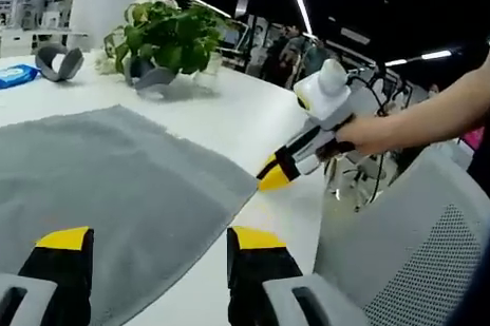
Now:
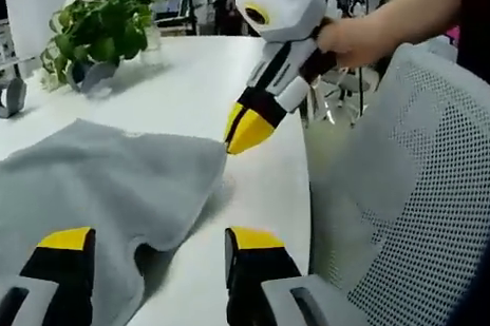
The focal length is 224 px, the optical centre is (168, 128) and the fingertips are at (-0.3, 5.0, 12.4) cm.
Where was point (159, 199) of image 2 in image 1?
[189, 207]
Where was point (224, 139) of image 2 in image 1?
[255, 175]
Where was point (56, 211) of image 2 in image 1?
[88, 184]
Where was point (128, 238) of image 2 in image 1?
[153, 233]
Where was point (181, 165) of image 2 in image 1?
[213, 180]
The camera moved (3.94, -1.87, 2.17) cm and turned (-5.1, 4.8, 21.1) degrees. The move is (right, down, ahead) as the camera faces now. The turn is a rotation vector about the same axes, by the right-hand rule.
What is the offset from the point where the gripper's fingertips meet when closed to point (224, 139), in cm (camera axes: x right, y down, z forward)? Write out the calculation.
Same point in image 1: (255, 175)
Lens distortion: too large to triangulate
Depth by eye ≈ 22.5 cm
Right of the camera ≈ 5.8 cm
Down from the camera ≈ 1.2 cm
From the fingertips = (right, down, depth) - fingertips = (5.8, 1.2, 22.5) - (-0.3, 5.0, 12.4) = (6.1, -3.8, 10.1) cm
Between the fingers? no
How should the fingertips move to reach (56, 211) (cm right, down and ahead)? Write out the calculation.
Same point in image 1: (88, 184)
Lens distortion: too large to triangulate
Depth by eye ≈ 22.1 cm
Right of the camera ≈ -12.8 cm
Down from the camera ≈ 9.6 cm
From the fingertips = (right, down, depth) - fingertips = (-12.8, 9.6, 22.1) - (-0.3, 5.0, 12.4) = (-12.5, 4.6, 9.7) cm
Between the fingers? no
